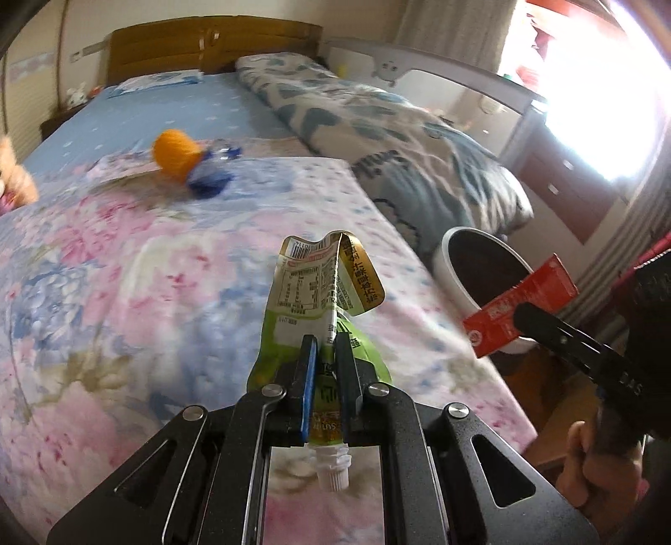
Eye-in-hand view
Operator: Which is nearer to the camera, would you say: the point at [173, 345] or the point at [326, 450]?
Robot: the point at [326, 450]
Operator: From this vantage point, how far off is the point at [325, 468]?
Robot: 99 mm
Operator: How far into the scene is the point at [250, 172], counting from the camera?
Robot: 341 mm
Operator: Please give distance of the point at [250, 172] from the point at [325, 468].
Robot: 358 mm
Operator: What's the depth of the point at [440, 164] in this frame?
Robot: 502 mm
